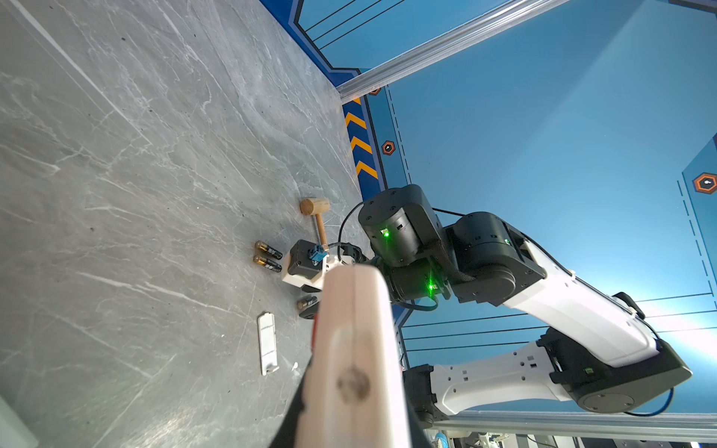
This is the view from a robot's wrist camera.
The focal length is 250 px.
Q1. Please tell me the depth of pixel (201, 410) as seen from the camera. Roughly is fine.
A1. approximately 9 in

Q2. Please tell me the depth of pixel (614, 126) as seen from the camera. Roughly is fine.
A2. approximately 25 in

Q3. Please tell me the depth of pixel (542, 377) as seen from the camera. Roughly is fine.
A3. approximately 14 in

